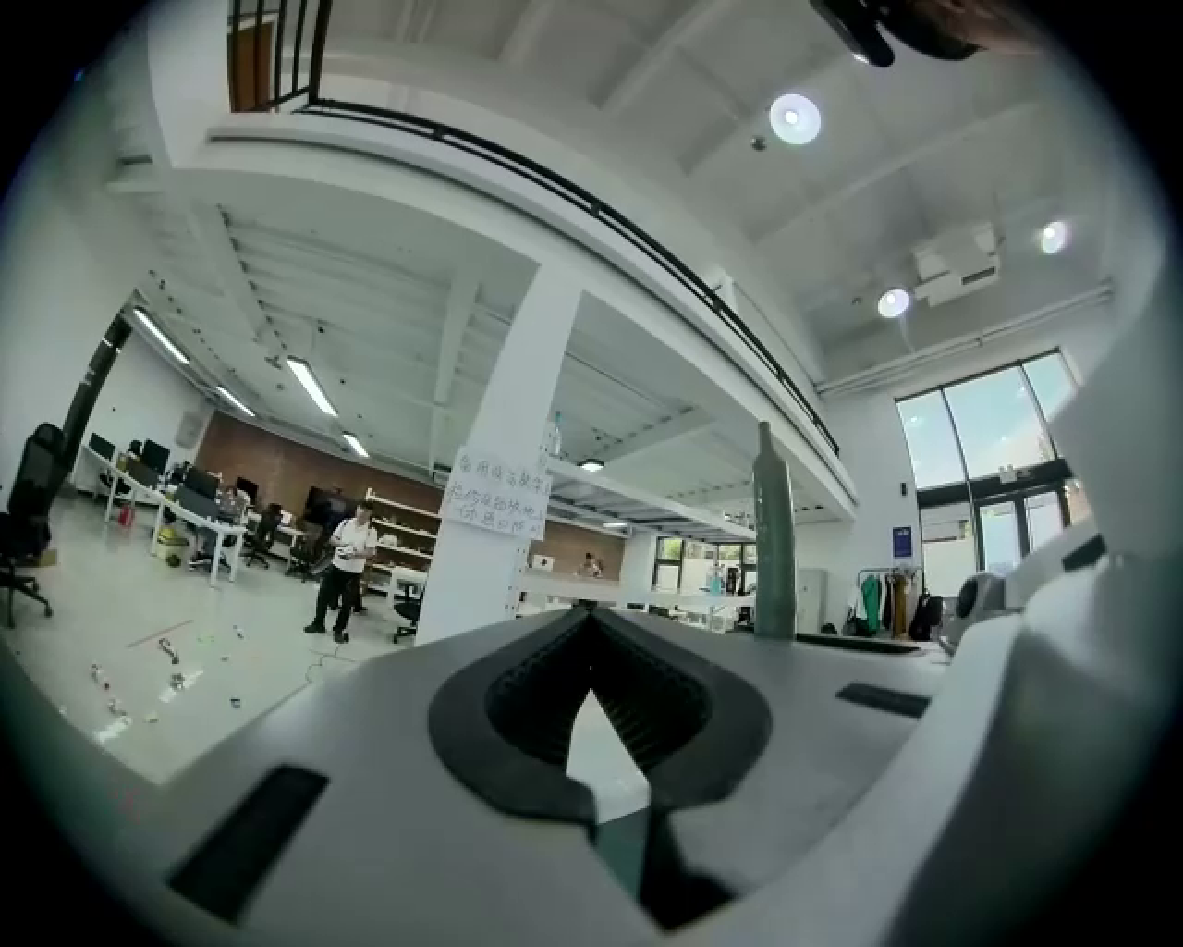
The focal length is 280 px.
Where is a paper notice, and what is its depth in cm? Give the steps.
Pixel: (490, 494)
Edges: (450, 482), (546, 506)
Size in pixels = sqrt((546 - 450)**2 + (506 - 482)**2) = 99 px
True size ~ 27.4 cm
Distance from the camera = focal length * true size / size in pixels = 280 * 27.4 / 99 = 77.5 cm
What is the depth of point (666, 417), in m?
2.45
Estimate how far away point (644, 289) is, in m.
1.32
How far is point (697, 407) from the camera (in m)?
2.19
